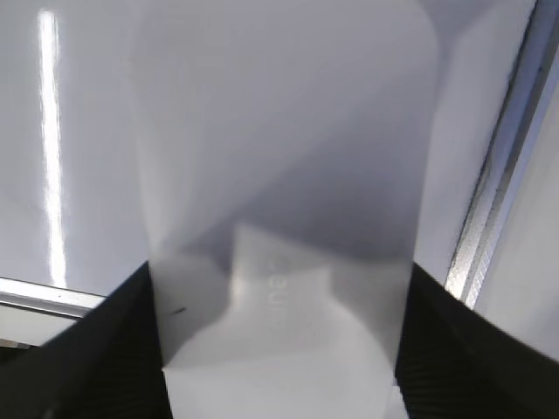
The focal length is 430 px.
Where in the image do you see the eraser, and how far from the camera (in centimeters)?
(288, 166), 9.0 centimeters

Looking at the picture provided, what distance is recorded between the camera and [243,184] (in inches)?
3.62

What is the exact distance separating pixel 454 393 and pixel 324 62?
0.221 ft

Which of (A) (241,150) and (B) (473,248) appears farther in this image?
(B) (473,248)

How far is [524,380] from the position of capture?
66 millimetres

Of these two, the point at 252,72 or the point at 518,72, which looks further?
the point at 518,72

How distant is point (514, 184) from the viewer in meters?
0.214

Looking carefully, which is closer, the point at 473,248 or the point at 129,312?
the point at 129,312

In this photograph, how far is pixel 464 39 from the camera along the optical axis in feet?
0.617

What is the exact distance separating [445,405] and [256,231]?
0.167 feet

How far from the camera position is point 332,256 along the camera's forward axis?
98 mm

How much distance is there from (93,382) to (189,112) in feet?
0.170

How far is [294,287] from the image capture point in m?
0.101

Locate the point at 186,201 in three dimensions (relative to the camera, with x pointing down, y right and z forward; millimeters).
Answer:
(2, -21, 94)

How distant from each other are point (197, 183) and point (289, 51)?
3.3 cm

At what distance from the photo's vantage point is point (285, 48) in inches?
3.29

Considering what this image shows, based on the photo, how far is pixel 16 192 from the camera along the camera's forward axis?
0.244 metres

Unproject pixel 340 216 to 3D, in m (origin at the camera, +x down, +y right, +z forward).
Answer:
(0.005, 0.013, 0.094)
